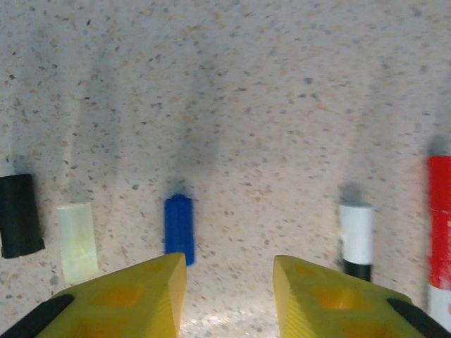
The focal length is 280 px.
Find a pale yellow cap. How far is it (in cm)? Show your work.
Location: (76, 241)
Edge pixels: (60, 245), (94, 241)
Size in pixels = sqrt((94 - 60)**2 + (245 - 241)**2) = 34 px
Real size ~ 1.7 cm
Distance from the camera = focal length * real size / size in pixels = 280 * 1.7 / 34 = 14.0 cm
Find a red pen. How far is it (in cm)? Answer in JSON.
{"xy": [440, 225], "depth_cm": 15.3}
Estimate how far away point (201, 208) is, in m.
0.147
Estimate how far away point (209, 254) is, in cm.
14.9
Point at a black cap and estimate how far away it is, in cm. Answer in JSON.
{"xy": [17, 215], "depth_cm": 12.6}
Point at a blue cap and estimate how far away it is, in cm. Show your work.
Location: (179, 227)
Edge pixels: (164, 229), (194, 229)
Size in pixels = 194 - 164 = 30 px
Real size ~ 1.5 cm
Distance from the camera = focal length * real size / size in pixels = 280 * 1.5 / 30 = 14.0 cm
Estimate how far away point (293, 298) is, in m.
0.066
